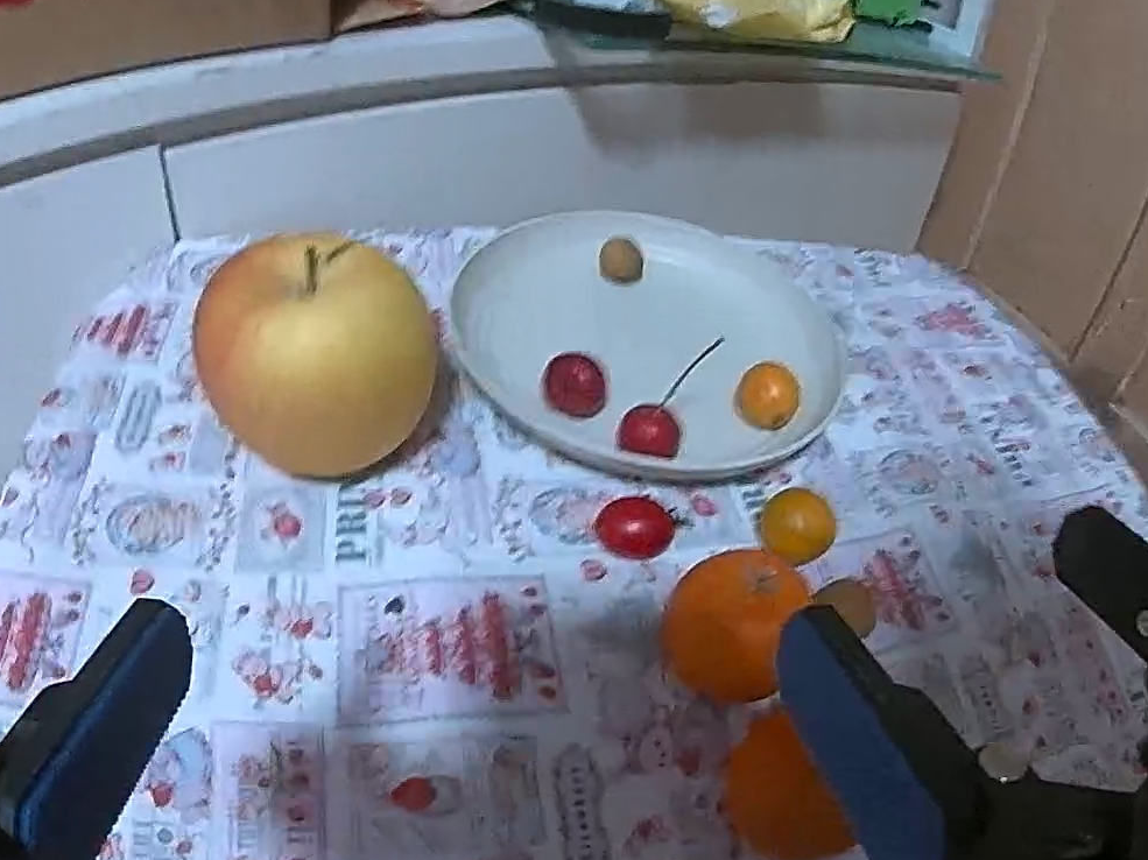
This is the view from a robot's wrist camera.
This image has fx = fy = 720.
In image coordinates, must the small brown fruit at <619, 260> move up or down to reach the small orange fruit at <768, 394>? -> Down.
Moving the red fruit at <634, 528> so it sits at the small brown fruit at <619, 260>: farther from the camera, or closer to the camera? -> Farther.
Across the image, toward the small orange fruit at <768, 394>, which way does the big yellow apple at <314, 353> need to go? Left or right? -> Right.
